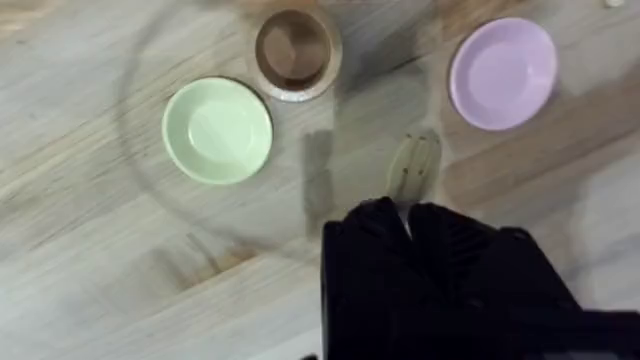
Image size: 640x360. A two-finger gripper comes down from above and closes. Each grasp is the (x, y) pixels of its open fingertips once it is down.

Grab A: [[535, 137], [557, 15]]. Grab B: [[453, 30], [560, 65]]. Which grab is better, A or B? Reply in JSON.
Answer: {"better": "B", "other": "slips"}

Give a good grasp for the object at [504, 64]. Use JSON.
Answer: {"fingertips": [[484, 135], [509, 11]]}

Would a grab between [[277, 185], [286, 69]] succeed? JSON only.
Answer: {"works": false, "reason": "slips"}

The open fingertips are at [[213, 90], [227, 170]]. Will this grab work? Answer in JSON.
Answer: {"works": false, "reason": "too_narrow"}

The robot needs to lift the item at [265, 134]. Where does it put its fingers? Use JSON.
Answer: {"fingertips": [[175, 85], [260, 174]]}

